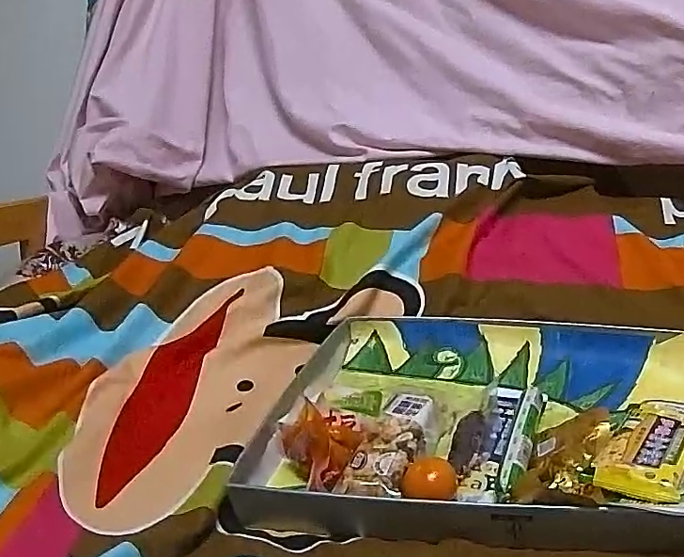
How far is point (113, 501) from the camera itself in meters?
0.427

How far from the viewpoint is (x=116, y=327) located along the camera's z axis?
623 millimetres

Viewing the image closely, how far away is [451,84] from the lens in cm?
81.8

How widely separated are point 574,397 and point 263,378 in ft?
0.820

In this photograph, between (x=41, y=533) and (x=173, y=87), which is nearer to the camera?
(x=41, y=533)

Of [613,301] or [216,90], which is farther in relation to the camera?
[216,90]

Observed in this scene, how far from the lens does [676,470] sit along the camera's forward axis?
341 mm

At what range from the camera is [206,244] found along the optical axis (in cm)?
72.9

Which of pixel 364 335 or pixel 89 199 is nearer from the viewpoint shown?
pixel 364 335

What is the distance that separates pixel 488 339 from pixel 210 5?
2.480ft

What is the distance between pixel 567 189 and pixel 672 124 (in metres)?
0.135

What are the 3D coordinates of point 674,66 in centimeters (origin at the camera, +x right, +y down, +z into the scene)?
(33.5, -23.9, 66.6)

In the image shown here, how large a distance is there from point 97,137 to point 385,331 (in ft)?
1.881

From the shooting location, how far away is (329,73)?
914 millimetres

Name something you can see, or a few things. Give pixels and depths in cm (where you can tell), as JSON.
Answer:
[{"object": "crinkled orange-red bag", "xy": [318, 446], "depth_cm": 43.7}, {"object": "yellow wrapped packet", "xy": [651, 464], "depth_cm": 34.9}, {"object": "shallow grey metal tray", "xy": [511, 525], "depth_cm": 35.6}, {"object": "small orange fruit", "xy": [427, 477], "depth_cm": 39.2}, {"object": "green-edged carton", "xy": [506, 441]}]

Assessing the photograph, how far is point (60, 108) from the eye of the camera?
1318 millimetres

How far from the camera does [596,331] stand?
55.4 cm

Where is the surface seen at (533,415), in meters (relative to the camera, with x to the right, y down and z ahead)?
(0.135, 0.096, 0.480)
